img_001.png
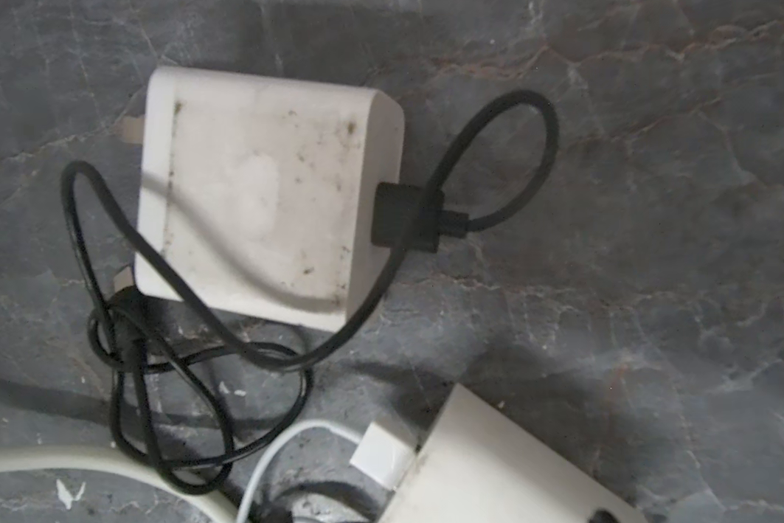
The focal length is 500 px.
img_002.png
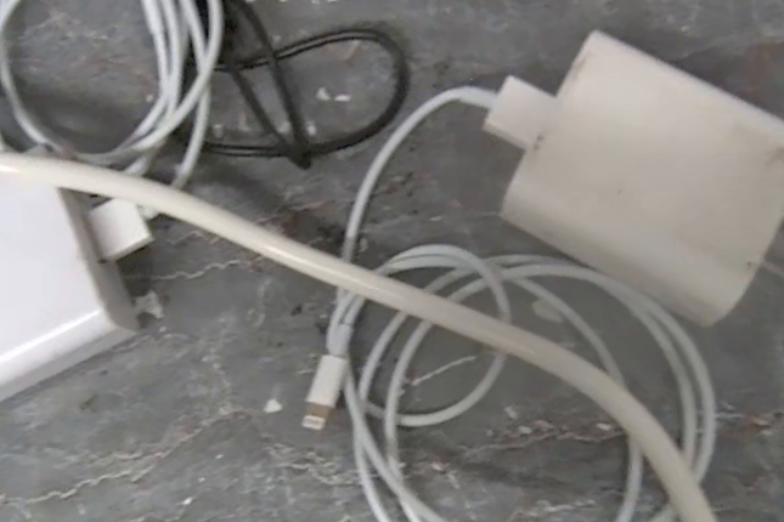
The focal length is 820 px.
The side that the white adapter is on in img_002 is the right.
